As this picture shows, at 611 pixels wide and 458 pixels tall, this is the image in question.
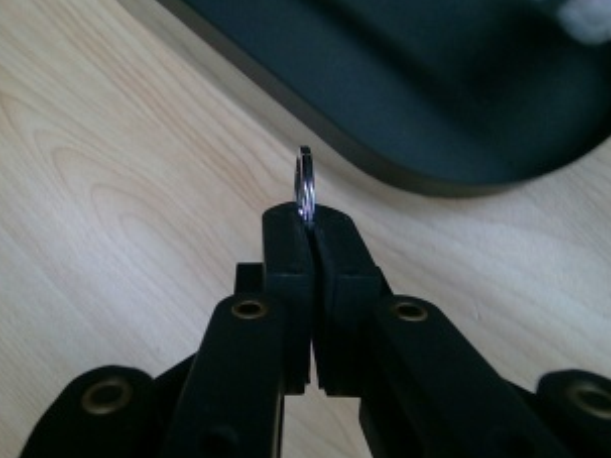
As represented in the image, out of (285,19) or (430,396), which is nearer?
(430,396)

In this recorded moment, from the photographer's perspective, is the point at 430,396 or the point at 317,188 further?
the point at 317,188

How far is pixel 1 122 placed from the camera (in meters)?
0.212

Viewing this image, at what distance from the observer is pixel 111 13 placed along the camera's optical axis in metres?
0.220

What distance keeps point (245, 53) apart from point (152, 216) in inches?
3.40

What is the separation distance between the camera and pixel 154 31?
0.715 ft

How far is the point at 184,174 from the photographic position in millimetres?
207

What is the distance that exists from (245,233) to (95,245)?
0.073 metres

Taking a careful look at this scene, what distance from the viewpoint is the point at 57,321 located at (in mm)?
198

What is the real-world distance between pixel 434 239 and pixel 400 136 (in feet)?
0.163

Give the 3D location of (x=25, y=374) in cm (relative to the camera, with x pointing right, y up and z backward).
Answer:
(-13.1, -6.8, -19.4)

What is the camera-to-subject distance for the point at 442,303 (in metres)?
0.197

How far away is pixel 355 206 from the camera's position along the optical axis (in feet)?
0.669

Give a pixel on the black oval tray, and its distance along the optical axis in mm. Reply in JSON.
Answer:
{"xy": [406, 170], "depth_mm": 179}

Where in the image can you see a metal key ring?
[301,182]

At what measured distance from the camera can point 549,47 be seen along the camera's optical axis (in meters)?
0.211

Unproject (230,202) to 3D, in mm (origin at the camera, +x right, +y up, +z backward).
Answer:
(-35, 12, -205)

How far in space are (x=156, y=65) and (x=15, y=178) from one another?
0.091 metres
